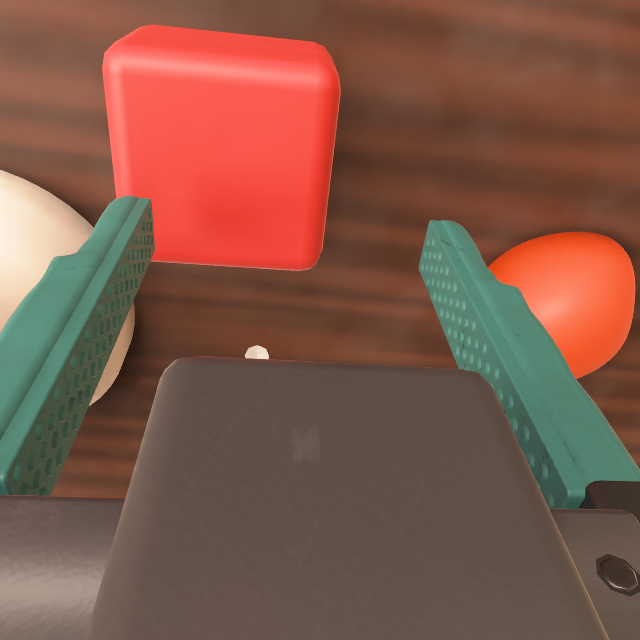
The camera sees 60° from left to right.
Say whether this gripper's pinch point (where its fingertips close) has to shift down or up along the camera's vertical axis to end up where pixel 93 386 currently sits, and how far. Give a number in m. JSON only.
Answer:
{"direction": "down", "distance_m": 0.039}

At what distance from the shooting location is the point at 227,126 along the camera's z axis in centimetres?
16.4

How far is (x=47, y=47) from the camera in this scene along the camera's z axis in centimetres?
22.7

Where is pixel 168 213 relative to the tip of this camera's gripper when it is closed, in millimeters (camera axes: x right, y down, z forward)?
(-40, -9, 12)

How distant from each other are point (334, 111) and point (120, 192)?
72 millimetres

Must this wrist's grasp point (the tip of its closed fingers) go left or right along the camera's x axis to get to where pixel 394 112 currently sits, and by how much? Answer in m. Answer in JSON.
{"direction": "right", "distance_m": 0.042}

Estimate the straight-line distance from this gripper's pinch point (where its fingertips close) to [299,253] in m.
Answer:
0.023

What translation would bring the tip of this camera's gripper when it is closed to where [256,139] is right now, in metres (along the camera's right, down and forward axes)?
(-0.011, -0.029, 0.000)

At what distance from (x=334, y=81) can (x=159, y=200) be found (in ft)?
0.214

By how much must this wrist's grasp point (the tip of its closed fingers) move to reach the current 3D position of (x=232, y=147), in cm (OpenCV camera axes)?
(-1.8, -2.7, 0.1)

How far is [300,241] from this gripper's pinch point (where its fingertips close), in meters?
0.020

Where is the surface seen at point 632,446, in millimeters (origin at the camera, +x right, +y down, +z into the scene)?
(218, 88, 386)

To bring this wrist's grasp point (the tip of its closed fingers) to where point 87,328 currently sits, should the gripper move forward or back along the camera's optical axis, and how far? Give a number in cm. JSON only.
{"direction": "back", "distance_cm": 5.9}

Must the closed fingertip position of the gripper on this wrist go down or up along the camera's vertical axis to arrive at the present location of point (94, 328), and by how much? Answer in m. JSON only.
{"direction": "down", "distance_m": 0.027}

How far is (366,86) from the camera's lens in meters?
0.242

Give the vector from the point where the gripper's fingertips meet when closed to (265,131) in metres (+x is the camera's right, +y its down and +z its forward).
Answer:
(-0.008, -0.031, -0.001)

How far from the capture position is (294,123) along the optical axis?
0.539ft

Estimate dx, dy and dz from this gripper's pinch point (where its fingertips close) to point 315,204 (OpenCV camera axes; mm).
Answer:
(7, -12, 13)

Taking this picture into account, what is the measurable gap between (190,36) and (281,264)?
0.077 metres

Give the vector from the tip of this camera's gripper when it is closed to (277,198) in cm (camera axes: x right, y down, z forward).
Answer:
(-0.5, -1.3, 1.1)
